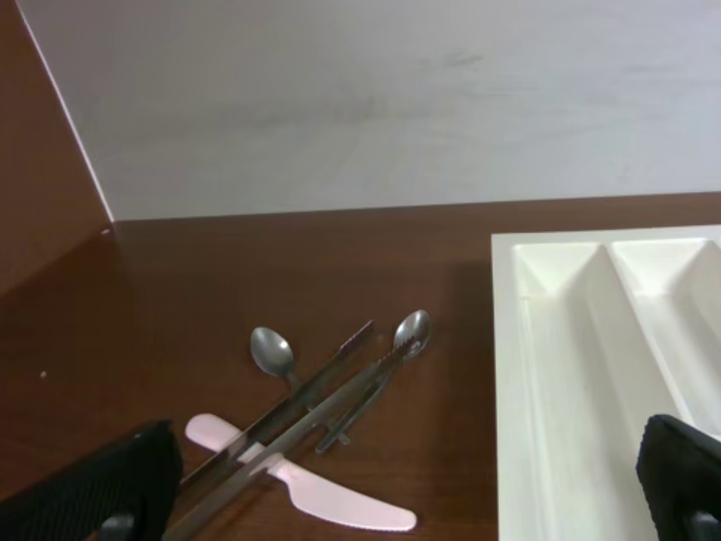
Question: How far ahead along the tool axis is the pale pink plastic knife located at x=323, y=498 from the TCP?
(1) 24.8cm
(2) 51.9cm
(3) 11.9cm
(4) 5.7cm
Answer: 3

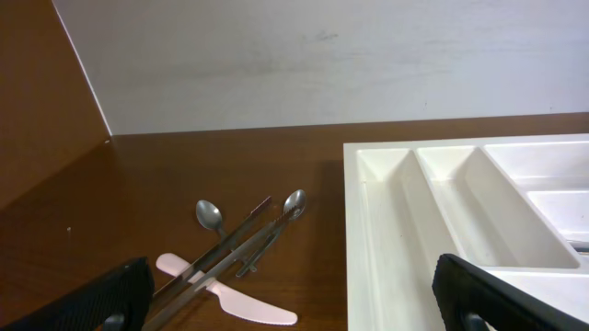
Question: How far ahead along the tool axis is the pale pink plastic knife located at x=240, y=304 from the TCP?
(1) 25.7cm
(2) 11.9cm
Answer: 2

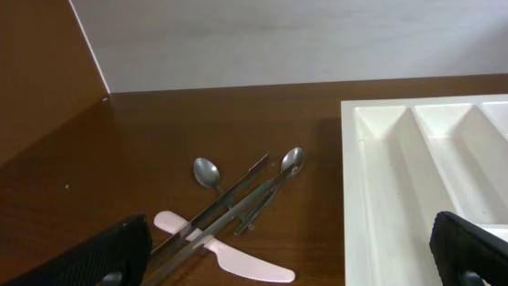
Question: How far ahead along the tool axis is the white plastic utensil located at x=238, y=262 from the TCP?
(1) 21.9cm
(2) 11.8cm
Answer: 2

